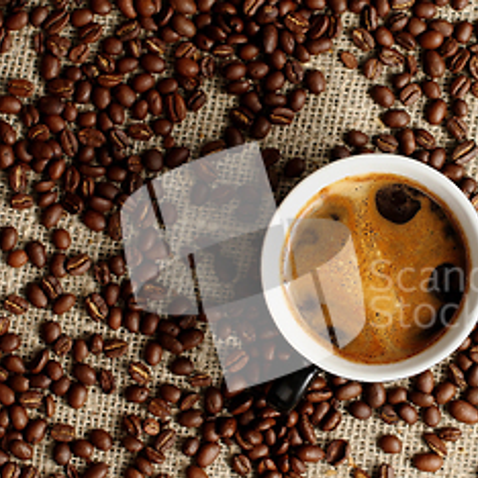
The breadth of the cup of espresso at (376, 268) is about 8.5 centimeters.
